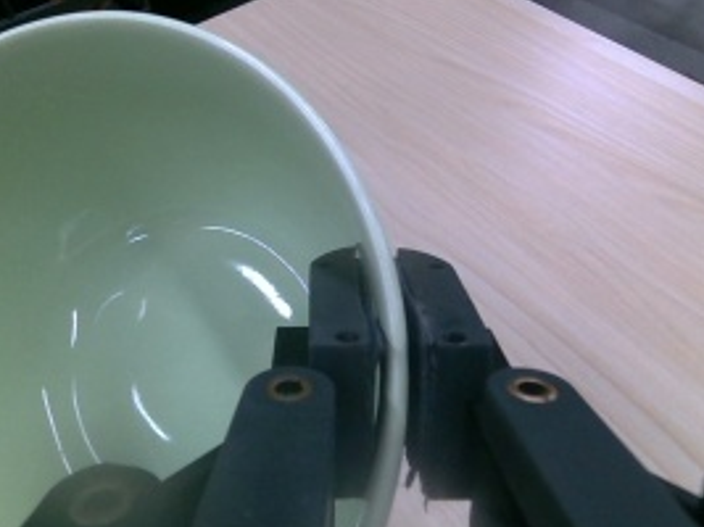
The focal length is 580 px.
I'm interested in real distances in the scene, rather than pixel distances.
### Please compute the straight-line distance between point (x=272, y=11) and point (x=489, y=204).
They're about 25.8 centimeters apart.

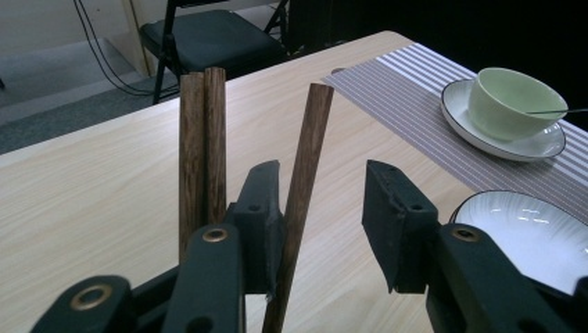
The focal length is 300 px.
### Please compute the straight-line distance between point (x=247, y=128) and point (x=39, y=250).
They're about 24.8 centimeters apart.

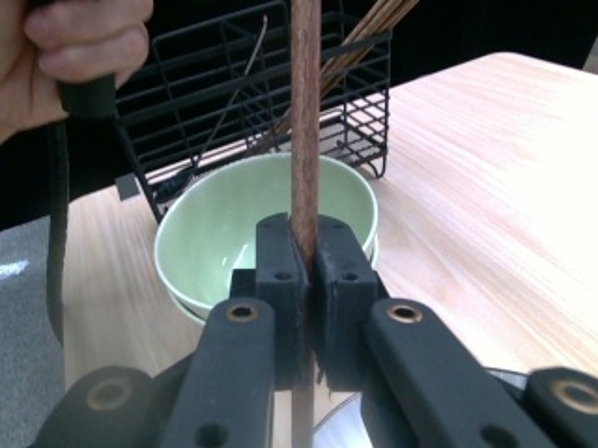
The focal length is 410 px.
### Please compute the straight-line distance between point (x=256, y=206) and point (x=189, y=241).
They're about 5.2 centimeters apart.

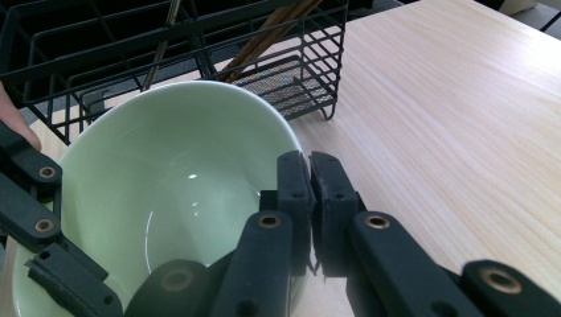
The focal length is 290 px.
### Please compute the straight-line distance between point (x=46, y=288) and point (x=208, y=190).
They're about 10.2 centimeters apart.

